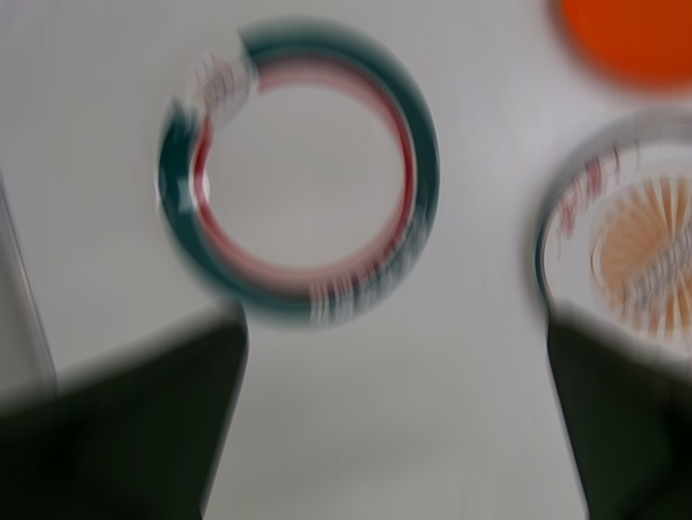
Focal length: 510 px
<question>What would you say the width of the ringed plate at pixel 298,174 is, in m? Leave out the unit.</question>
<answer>0.197</answer>
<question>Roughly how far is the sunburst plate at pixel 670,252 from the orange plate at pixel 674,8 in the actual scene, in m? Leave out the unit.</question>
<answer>0.166</answer>
